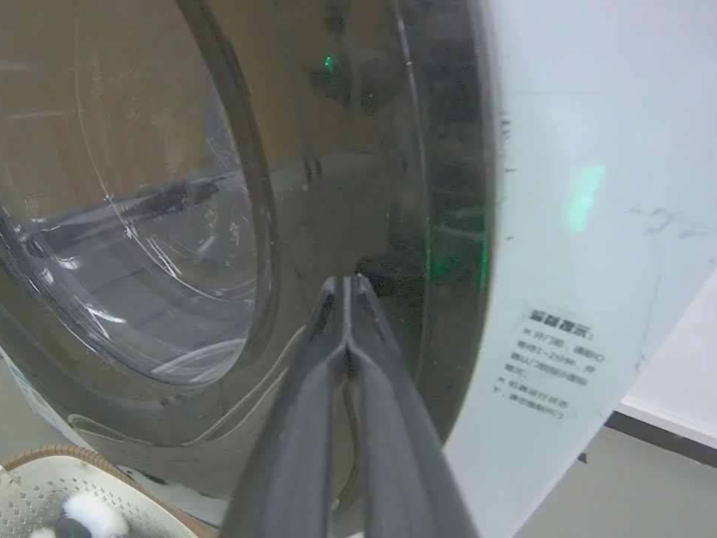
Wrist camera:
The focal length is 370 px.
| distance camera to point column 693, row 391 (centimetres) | 64 |
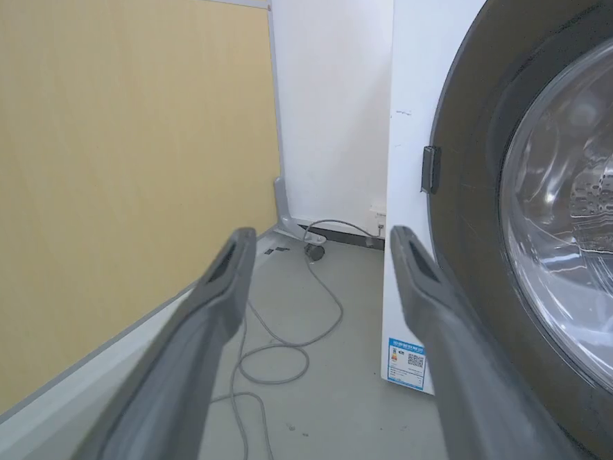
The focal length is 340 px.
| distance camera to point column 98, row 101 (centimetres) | 65 |
